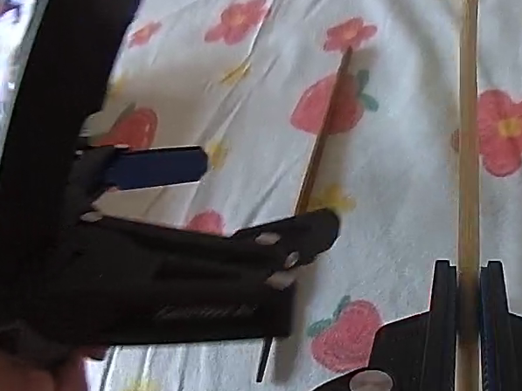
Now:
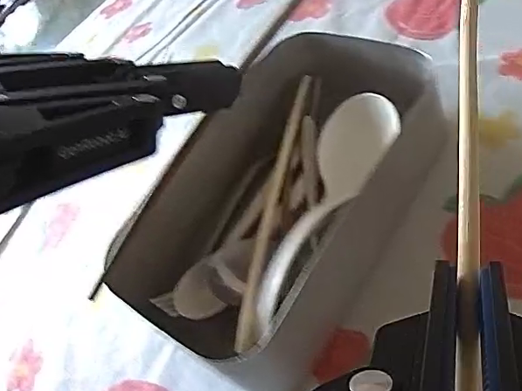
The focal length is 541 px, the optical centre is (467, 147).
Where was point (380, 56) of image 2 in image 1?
hidden
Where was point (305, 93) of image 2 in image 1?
hidden
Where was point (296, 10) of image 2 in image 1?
hidden
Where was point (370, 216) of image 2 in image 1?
hidden
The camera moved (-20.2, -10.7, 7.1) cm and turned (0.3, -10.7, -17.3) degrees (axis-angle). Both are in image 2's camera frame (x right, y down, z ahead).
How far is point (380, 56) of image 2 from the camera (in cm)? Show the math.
Same point in image 1: hidden, so can't triangulate
Estimated depth ≈ 33.1 cm
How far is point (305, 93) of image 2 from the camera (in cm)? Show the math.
Same point in image 1: hidden, so can't triangulate
Estimated depth ≈ 34.7 cm
